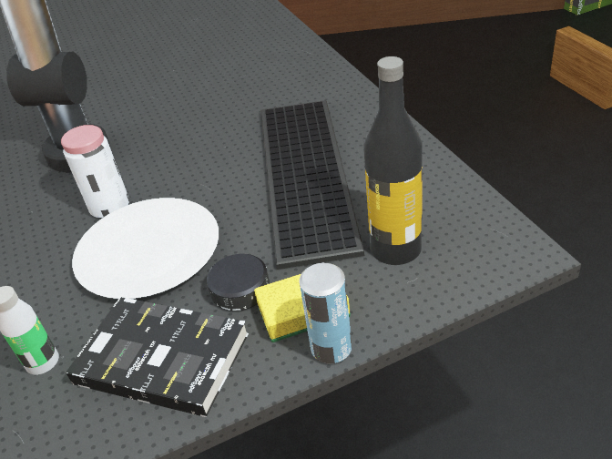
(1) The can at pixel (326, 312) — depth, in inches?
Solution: It's roughly 30.0 inches from the lens.
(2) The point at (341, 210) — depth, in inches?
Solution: It's roughly 40.3 inches from the lens.
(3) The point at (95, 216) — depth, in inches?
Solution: It's roughly 43.2 inches from the lens.
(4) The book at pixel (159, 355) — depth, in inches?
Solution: It's roughly 33.0 inches from the lens.
